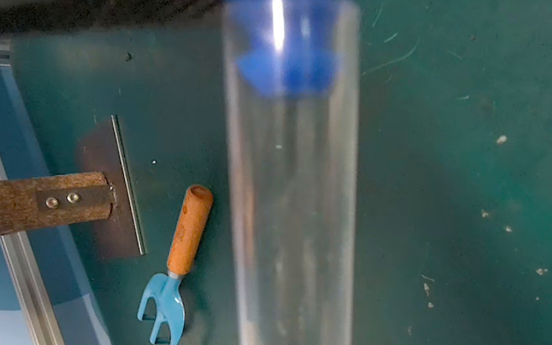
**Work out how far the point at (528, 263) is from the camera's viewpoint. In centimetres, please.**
18.4 centimetres.

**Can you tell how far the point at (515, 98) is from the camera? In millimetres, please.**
185 millimetres.

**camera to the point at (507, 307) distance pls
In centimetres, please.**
19.2 centimetres.

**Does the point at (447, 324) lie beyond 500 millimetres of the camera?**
No.

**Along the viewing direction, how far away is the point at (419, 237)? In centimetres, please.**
22.3 centimetres.

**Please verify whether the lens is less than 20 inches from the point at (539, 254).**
Yes.

